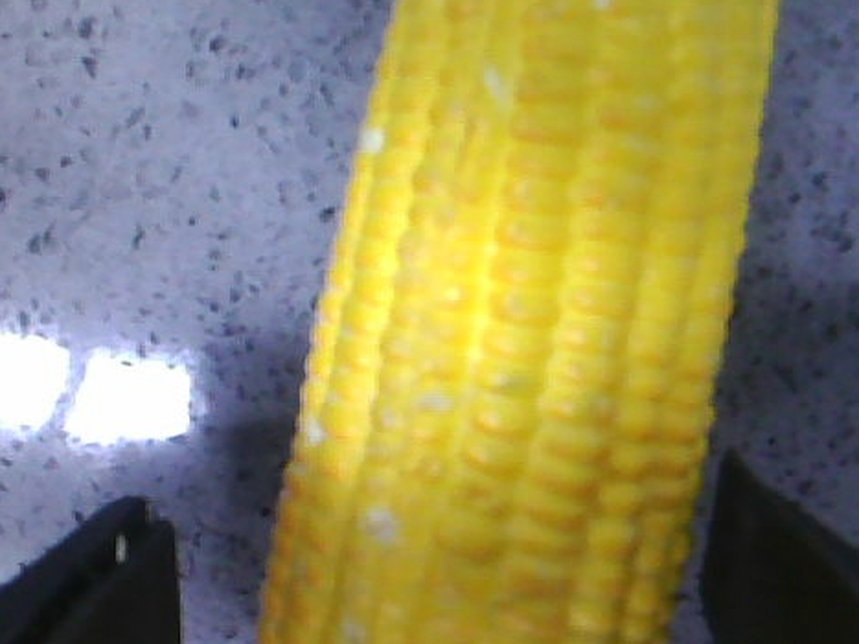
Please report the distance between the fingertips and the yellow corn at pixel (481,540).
The yellow corn at pixel (481,540) is 0.019 metres away.
